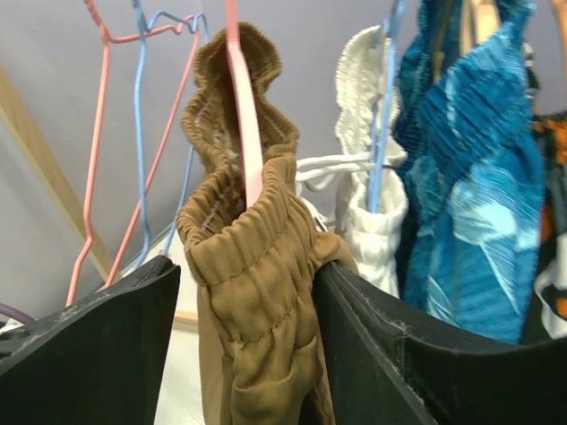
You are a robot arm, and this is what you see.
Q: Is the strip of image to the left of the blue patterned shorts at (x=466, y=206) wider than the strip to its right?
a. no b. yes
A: b
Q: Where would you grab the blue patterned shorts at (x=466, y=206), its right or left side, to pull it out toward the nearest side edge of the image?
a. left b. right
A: b
